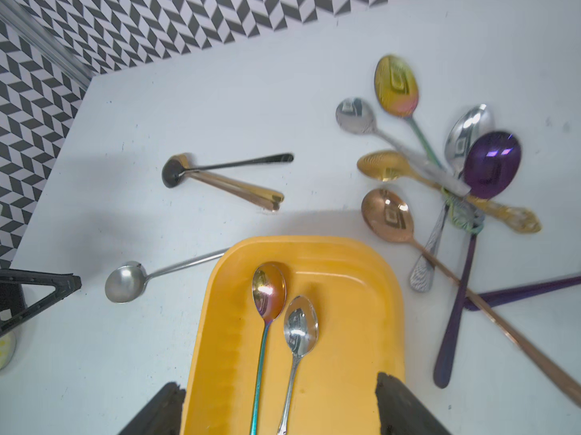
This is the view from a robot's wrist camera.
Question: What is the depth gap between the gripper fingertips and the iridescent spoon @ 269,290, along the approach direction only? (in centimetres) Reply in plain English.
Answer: The approach depth from the fingertips to the iridescent spoon @ 269,290 is about 14.3 cm.

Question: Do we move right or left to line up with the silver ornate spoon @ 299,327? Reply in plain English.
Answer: With respect to the fingers, the silver ornate spoon @ 299,327 is located on the right.

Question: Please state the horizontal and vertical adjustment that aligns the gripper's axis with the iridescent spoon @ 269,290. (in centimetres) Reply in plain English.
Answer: In the gripper's frame, pointing the fingers straight at the iridescent spoon @ 269,290 calls for a shift of 0.5 cm to the right and 7.0 cm down.

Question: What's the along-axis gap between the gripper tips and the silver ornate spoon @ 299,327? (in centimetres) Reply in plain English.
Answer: Along the tool axis, the silver ornate spoon @ 299,327 sits beyond the tool tip by 12.0 cm.

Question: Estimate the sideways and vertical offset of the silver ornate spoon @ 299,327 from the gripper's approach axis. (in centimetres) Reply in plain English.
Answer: Aligning the claw with the silver ornate spoon @ 299,327 in the gripper's own frame takes 3.2 cm to the right and 9.0 cm down.

